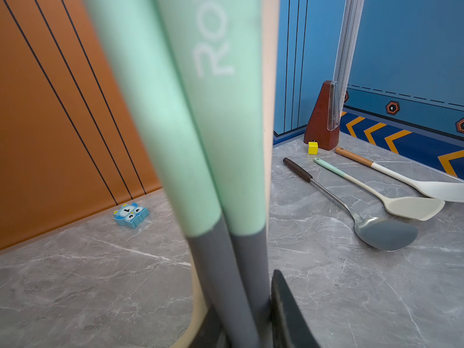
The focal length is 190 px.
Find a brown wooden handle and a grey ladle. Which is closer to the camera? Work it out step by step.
Brown wooden handle: pixel (340, 151), depth ≈ 64.9 cm
Grey ladle: pixel (389, 235), depth ≈ 38.3 cm
Compare the depths: 38.3 < 64.9
Closer to the camera: grey ladle
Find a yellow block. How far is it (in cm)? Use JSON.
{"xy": [313, 145], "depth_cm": 65.3}
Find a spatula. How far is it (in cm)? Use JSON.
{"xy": [462, 192], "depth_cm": 44.7}
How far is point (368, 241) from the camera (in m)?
0.38
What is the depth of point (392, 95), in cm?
67.1
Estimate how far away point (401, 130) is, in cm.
68.1
